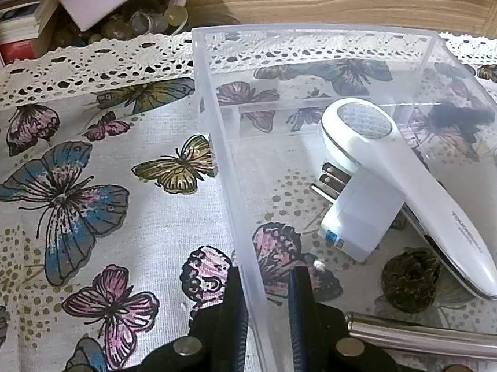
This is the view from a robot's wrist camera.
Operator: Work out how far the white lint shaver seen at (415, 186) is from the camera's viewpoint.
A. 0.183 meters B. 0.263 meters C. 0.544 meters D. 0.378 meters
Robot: A. 0.183 meters
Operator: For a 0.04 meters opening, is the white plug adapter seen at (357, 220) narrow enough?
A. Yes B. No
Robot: A. Yes
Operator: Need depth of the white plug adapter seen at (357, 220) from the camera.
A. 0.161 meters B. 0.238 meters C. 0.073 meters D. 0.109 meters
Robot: A. 0.161 meters
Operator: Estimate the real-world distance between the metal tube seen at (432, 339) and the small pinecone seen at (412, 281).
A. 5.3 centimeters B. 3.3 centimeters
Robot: B. 3.3 centimeters
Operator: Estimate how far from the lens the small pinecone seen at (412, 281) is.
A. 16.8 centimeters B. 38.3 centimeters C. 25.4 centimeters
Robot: A. 16.8 centimeters
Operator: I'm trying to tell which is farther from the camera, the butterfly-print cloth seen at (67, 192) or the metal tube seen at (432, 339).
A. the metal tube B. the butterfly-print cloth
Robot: B. the butterfly-print cloth
